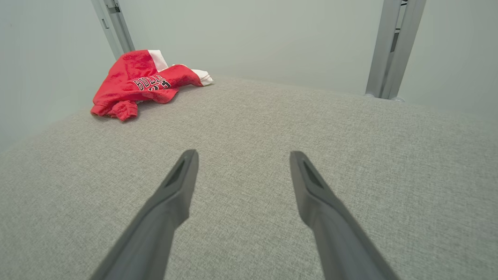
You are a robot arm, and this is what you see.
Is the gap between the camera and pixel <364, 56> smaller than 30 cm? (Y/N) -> N
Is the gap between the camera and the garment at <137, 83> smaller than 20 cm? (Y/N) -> N
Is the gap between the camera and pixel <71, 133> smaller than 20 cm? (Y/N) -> N
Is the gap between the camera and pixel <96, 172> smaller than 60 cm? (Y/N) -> Y
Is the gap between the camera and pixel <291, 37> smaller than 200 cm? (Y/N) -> Y
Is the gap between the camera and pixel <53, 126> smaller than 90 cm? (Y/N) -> Y
